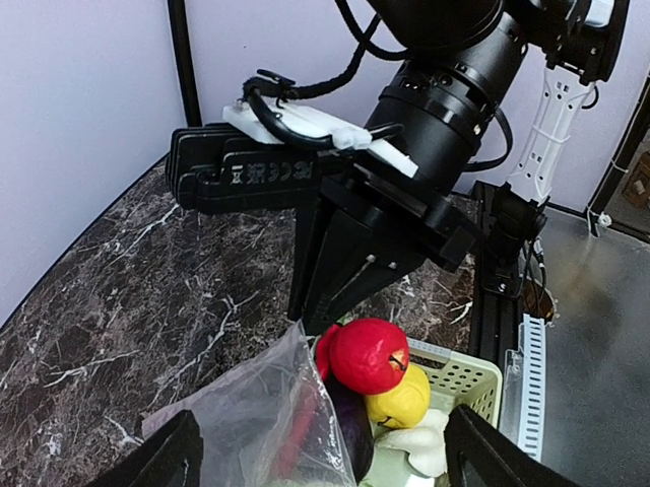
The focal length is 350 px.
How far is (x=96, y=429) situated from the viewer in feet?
1.115

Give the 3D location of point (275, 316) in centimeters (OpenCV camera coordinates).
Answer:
(-5.6, 9.9, 47.6)

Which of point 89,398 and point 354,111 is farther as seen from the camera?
point 354,111

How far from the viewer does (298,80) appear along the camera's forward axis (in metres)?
0.707

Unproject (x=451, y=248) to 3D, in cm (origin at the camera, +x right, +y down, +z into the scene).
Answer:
(6.1, 0.1, 14.9)

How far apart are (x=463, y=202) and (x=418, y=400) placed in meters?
0.458

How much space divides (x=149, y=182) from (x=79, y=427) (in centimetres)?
52.4

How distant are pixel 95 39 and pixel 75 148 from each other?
22.0 centimetres

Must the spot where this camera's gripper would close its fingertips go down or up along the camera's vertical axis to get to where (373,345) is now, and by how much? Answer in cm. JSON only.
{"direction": "down", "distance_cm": 3.5}

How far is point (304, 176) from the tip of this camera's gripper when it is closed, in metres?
0.084

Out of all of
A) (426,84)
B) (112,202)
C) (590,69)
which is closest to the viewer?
(426,84)

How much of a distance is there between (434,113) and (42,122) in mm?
639

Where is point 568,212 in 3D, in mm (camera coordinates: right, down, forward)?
(571, -73, 645)

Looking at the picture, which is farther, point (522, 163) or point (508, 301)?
point (508, 301)

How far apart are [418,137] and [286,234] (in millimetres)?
450

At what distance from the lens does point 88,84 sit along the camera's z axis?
1.723 ft

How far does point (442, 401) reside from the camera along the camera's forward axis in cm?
38.0

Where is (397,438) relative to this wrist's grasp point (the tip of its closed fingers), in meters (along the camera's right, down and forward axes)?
(0.084, 0.152, 0.232)

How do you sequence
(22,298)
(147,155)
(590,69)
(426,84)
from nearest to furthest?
(426,84) → (590,69) → (22,298) → (147,155)

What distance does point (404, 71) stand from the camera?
15.6 centimetres

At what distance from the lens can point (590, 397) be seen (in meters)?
0.361

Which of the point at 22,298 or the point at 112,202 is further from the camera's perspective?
the point at 112,202

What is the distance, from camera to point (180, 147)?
0.334 ft

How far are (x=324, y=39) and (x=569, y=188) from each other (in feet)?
2.026

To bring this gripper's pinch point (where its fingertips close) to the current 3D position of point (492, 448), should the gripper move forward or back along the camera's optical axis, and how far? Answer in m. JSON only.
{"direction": "back", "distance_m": 0.028}

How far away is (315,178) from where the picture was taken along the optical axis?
0.126 metres

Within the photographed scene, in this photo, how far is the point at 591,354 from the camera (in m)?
0.408
